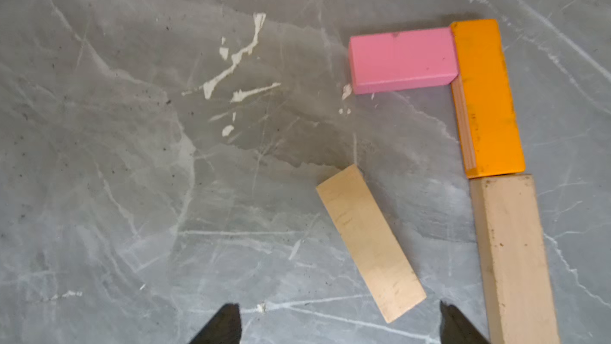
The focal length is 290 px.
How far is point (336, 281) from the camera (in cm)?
16.1
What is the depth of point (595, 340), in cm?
16.2
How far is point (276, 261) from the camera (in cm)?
16.1
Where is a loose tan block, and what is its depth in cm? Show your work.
Pixel: (369, 240)
Edges: (350, 254), (392, 232)
Apparent size = √((392 - 350)² + (254 - 232)²) = 47 px
Actual size ≈ 2.5 cm
Distance from the camera = focal length × actual size / apparent size = 290 × 2.5 / 47 = 15.4 cm
